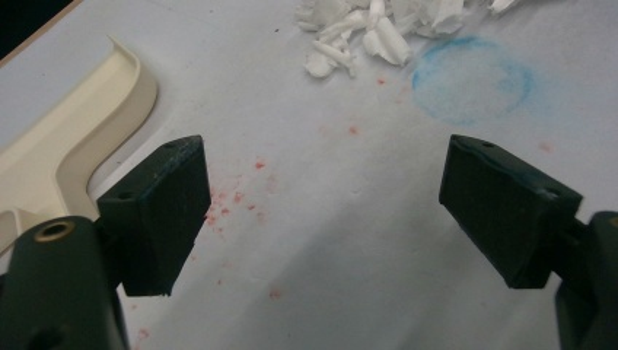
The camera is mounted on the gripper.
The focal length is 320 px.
Is it pixel (228, 219) or pixel (369, 314) that's farther from the camera?
A. pixel (369, 314) B. pixel (228, 219)
B.
What distance separates pixel (385, 251) from the camera?
A. 11 centimetres B. 19 centimetres C. 34 centimetres
A.
Could you estimate how far pixel (408, 247) is from the camera?
A. 20 centimetres B. 11 centimetres C. 37 centimetres
B.
What distance separates pixel (61, 175) from the camera?
A. 16 centimetres B. 27 centimetres
A.
Say the depth of pixel (258, 238).
A. 23 centimetres B. 13 centimetres
B.
I'd like the distance from the camera to pixel (231, 289).
A. 34 centimetres B. 7 centimetres C. 12 centimetres D. 20 centimetres
C.
How long would a straight line from pixel (231, 289) to pixel (258, 238) be?
A. 1 centimetre B. 2 centimetres
B.
